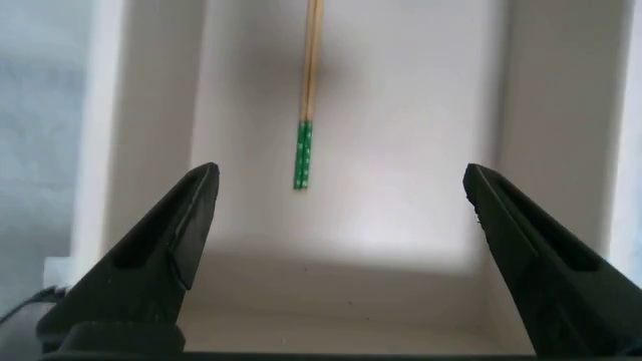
Compute the depth of the spot at pixel <374, 48> in camera coordinates. Give it in centimeters. No need to be exact. Tell me briefly. -> The depth is 36 centimeters.
In this picture, how far from the camera is the spot at pixel <303, 30>? Give it in centimeters. No need to be exact. Tell me briefly. -> About 36 centimeters from the camera.
Distance of the spot at pixel <335, 109> from the lens? Give it in centimeters. No need to be exact. Tell me briefly. -> Roughly 36 centimeters from the viewpoint.
The spot at pixel <355, 27> is how far from the camera? Give it in centimeters. No need to be exact. Tell me briefly. -> About 36 centimeters.
how far away is the spot at pixel <449, 333> from the camera in this shot
Give it in centimeters. No need to be exact. Tell me briefly. -> Its depth is about 34 centimeters.
